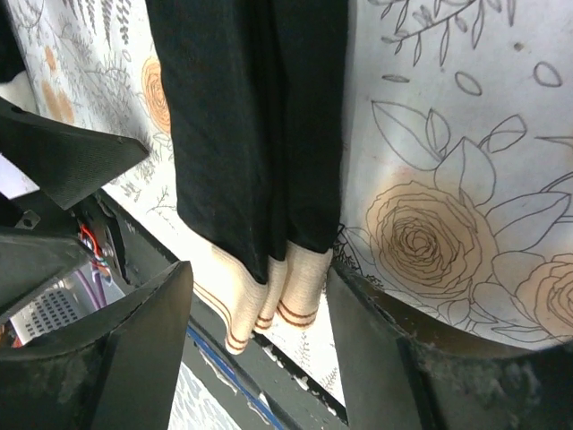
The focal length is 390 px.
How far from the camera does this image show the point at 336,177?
0.129 metres

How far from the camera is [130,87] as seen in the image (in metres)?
0.216

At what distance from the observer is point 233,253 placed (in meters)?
0.154

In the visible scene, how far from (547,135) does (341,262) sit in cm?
7.5

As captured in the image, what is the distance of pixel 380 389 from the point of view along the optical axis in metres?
0.084

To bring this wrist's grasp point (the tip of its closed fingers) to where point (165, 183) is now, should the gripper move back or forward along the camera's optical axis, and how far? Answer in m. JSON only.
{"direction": "forward", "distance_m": 0.084}

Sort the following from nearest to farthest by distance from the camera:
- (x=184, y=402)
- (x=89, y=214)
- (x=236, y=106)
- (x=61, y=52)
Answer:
(x=236, y=106) → (x=61, y=52) → (x=89, y=214) → (x=184, y=402)

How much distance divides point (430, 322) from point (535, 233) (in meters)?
0.035

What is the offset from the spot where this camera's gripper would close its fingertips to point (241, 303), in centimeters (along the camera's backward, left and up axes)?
(-0.5, 0.7, -1.5)

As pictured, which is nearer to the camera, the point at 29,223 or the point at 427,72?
the point at 427,72

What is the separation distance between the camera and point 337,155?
12.6 cm

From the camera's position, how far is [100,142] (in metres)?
0.223

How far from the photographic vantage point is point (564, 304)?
97 millimetres

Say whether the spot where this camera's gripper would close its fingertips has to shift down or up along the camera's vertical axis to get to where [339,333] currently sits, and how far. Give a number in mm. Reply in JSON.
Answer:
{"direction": "down", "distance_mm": 18}

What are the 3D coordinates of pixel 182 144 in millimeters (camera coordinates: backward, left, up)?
(-155, 43, 29)

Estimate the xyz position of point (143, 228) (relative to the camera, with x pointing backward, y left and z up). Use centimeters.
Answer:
(-29.3, 11.1, -1.1)

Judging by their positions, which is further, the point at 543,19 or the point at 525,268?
the point at 525,268

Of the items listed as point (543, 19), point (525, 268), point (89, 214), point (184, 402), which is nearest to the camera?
point (543, 19)

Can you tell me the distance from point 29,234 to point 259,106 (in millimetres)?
106

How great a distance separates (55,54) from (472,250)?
0.316m

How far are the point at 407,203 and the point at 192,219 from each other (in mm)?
98

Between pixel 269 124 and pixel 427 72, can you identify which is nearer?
pixel 427 72

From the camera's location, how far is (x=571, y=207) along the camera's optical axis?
3.49 inches

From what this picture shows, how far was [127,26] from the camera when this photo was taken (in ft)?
0.634

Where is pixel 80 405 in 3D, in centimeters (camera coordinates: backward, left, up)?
(-5.8, 3.3, -3.0)

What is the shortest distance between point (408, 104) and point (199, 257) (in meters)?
0.168

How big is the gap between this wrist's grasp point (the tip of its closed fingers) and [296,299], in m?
0.020
